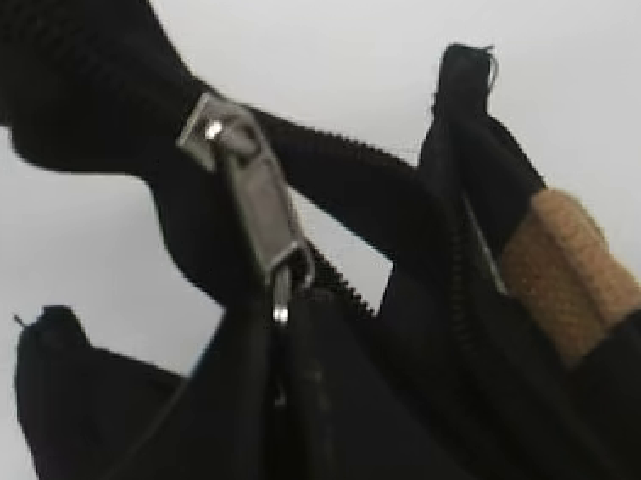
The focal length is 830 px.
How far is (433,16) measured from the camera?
37.1 centimetres

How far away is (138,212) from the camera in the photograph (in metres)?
0.342

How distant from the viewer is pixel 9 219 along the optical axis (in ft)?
1.137

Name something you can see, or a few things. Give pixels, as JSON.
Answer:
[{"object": "zipper", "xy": [255, 195]}]

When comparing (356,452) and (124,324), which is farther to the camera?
(124,324)

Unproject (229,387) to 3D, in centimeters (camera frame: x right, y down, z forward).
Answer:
(-1.0, 1.6, 9.1)

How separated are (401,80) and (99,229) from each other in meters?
0.143

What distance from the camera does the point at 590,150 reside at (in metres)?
0.347

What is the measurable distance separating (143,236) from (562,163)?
0.175 m

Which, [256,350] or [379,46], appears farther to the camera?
[379,46]

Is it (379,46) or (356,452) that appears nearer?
(356,452)

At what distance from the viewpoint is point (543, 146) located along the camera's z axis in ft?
1.150

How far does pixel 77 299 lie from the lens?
33.2 centimetres

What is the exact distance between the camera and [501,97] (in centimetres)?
36.0

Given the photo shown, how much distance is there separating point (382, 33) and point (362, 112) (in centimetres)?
4.3

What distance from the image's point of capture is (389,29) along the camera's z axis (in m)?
0.370

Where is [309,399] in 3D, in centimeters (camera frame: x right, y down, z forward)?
(-0.1, 1.7, 9.1)

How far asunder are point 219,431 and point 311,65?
0.974 ft
